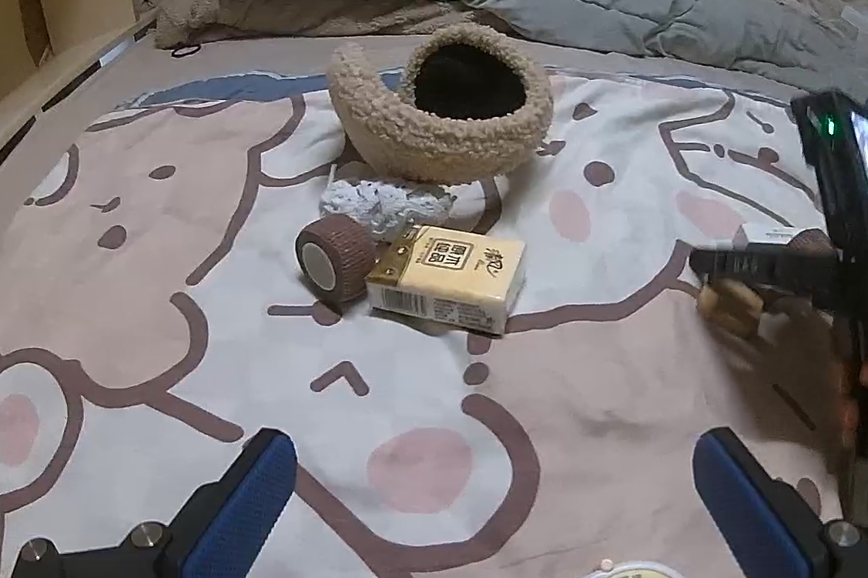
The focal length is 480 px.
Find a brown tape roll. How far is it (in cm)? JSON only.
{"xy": [335, 251], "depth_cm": 23.3}
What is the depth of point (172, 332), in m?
0.223
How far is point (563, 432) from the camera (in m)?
0.203
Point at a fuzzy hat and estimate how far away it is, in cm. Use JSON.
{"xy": [442, 129], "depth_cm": 25.3}
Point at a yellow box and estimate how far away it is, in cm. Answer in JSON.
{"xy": [442, 275], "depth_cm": 23.5}
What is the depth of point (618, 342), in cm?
24.1
